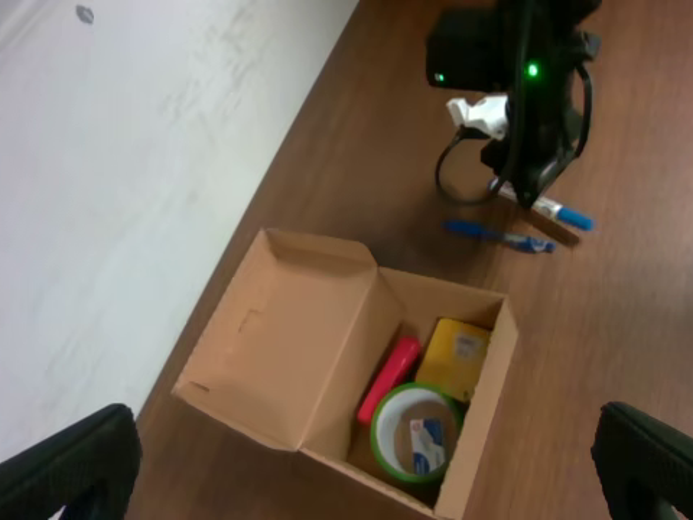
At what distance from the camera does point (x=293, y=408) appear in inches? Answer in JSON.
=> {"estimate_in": 17.4}
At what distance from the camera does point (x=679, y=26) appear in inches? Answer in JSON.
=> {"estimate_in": 23.4}
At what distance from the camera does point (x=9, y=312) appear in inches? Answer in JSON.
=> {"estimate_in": 19.9}
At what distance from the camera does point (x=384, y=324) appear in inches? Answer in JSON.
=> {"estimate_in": 20.1}
